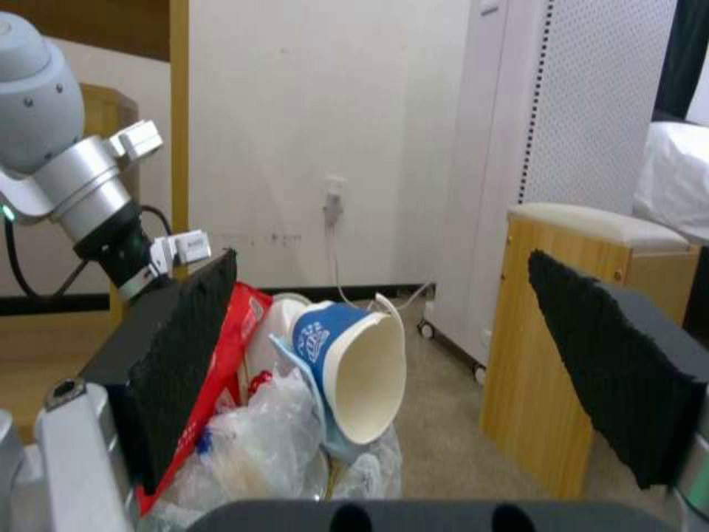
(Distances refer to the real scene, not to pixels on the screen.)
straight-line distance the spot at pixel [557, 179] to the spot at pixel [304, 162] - 3 feet
